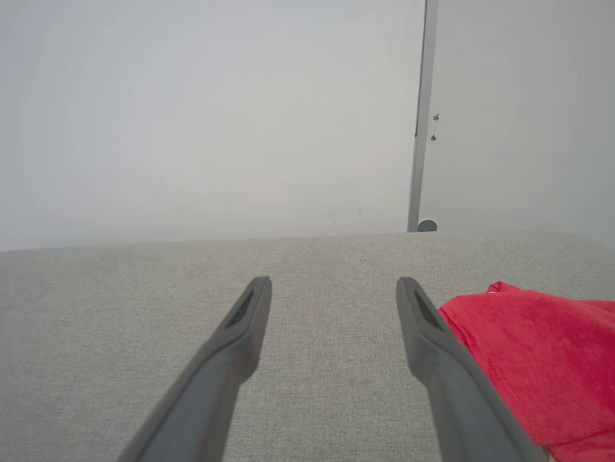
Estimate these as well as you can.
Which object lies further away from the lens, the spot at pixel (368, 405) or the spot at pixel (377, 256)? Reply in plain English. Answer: The spot at pixel (377, 256) is further away.
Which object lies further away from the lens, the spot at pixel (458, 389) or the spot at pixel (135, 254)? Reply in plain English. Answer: The spot at pixel (135, 254) is further away.
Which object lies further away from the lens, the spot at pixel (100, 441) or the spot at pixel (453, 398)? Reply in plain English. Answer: The spot at pixel (100, 441) is further away.
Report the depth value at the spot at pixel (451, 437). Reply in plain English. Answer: 6.2 cm from the camera.
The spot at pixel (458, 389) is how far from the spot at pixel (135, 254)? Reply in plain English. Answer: Around 48.7 cm.
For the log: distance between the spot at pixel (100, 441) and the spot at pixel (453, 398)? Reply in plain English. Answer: Just about 25.7 cm.
